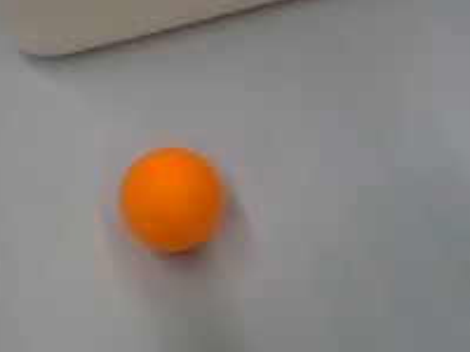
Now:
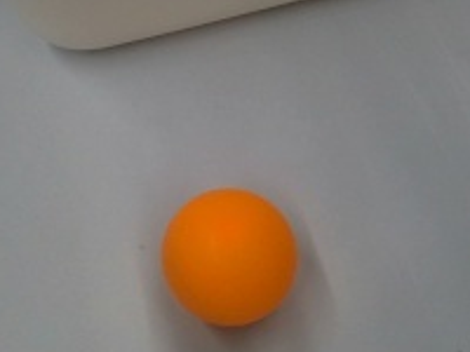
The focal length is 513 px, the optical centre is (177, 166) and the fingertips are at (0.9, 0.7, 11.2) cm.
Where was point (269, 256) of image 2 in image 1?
[200, 195]
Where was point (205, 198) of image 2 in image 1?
[151, 155]
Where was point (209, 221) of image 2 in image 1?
[154, 170]
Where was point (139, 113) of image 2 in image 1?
[99, 105]
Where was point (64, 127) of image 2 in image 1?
[37, 119]
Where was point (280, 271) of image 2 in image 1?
[210, 206]
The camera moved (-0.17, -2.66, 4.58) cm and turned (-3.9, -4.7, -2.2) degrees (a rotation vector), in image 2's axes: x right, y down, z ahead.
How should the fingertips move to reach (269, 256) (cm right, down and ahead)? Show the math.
Same point in image 1: (200, 195)
Lens distortion: small
With the camera's turn undone = (200, 195) rotated by (3.9, 4.7, 2.2) degrees = (242, 162)
Shift in y = 162 - 256 = -94 px
Pixels from centre = 162 - 166 = -4 px
Depth = (focal length · move down - pixels from centre · move ahead) / shift = (513 · (-2.66) - (-4) · 4.58) / (-94) = (-1364.58 - (-18.32)) / (-94) = -1346.26 / (-94) = 14.3 cm
Right of the camera = (x - centre x) · depth / focal length = (269 - 177) · 14.3 / 513 = 2.6 cm
Down from the camera = (y - centre y) · depth / focal length = (256 - 166) · 14.3 / 513 = 2.5 cm
Offset = (right, down, depth) - fingertips = (2.6, 2.5, 14.3) - (0.9, 0.7, 11.2) = (1.7, 1.8, 3.1) cm
Between the fingers? no
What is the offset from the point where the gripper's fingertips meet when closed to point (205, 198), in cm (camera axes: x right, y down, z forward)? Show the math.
Same point in image 1: (151, 155)
Lens distortion: small
With the camera's turn undone = (151, 155) rotated by (3.9, 4.7, 2.2) degrees = (194, 120)
Shift in y = 120 - 198 = -78 px
Pixels from centre = 120 - 166 = -46 px
Depth = (focal length · move down - pixels from centre · move ahead) / shift = (513 · (-2.66) - (-46) · 4.58) / (-78) = (-1364.58 - (-210.68)) / (-78) = -1153.9 / (-78) = 14.8 cm
Right of the camera = (x - centre x) · depth / focal length = (205 - 177) · 14.8 / 513 = 0.8 cm
Down from the camera = (y - centre y) · depth / focal length = (198 - 166) · 14.8 / 513 = 0.9 cm
Offset = (right, down, depth) - fingertips = (0.8, 0.9, 14.8) - (0.9, 0.7, 11.2) = (-0.1, 0.2, 3.6) cm
Between the fingers? no
